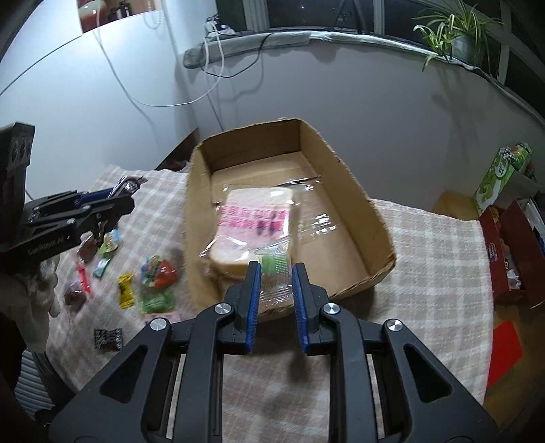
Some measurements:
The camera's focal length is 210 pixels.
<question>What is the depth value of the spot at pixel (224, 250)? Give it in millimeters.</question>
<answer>Approx. 186 mm</answer>
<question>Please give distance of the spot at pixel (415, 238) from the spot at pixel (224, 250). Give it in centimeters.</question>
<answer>Approx. 21.8 cm</answer>
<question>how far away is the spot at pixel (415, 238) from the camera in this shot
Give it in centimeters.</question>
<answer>Approx. 21.1 cm</answer>
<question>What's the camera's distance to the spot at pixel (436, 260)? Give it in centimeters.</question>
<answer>Approx. 18.7 cm</answer>
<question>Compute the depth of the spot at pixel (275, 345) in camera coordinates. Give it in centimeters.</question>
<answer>Approx. 16.4 cm</answer>
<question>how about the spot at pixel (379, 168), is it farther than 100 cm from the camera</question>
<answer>Nope</answer>
